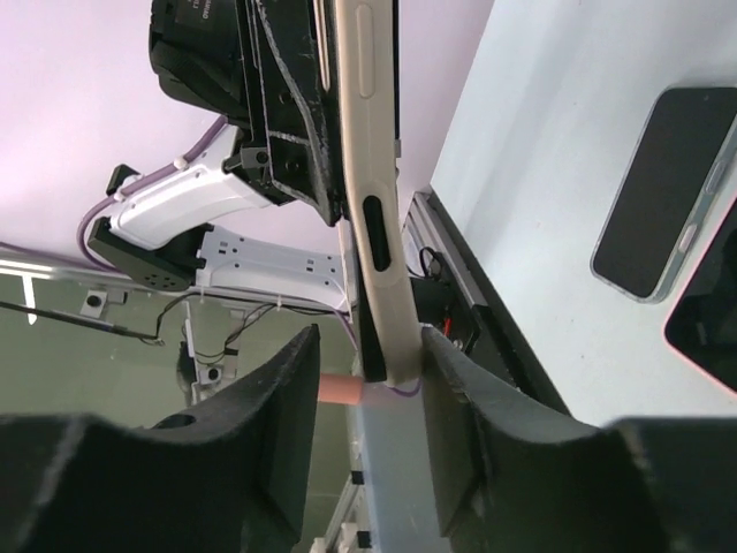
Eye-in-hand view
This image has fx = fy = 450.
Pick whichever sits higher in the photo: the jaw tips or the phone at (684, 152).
the phone at (684, 152)
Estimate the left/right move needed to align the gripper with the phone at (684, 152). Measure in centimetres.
right: 21.4
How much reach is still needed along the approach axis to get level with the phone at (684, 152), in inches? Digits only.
7.0
